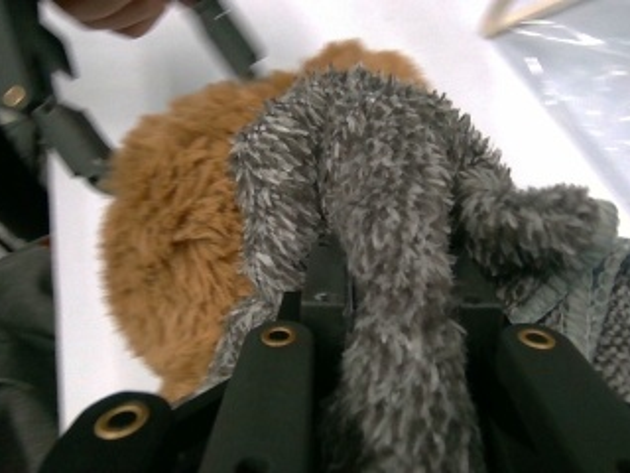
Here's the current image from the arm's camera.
What's the depth to point column 619, row 341? No need to be exact. Use a full sentence. In camera coordinates, point column 619, row 341 has a depth of 103 millimeters.
The soft grey sweater at column 367, row 186 is it farther from camera than point column 119, row 34? Answer yes or no. no
Report the depth value at point column 249, row 243. No need to be exact. Use a full sentence. Along the camera's viewing axis, point column 249, row 243 is 113 millimeters out.
I'd like the distance from the camera to point column 101, row 395. No need to be exact. Use a full sentence. Point column 101, row 395 appears at a camera distance of 223 millimeters.
How far would I have to move to get from the soft grey sweater at column 367, row 186 to point column 211, row 178 in a straight line? No need to be exact. Use a full sentence. The actual distance between the soft grey sweater at column 367, row 186 and point column 211, row 178 is close to 88 millimeters.
Check whether the distance from the camera to point column 463, row 339 is below 31 millimeters. Answer yes or no. no
How far off is point column 463, row 339 from point column 278, row 280? No need to be exact. Reply in plain English. Straight-line distance, point column 278, row 280 to point column 463, row 339: 46 millimeters.
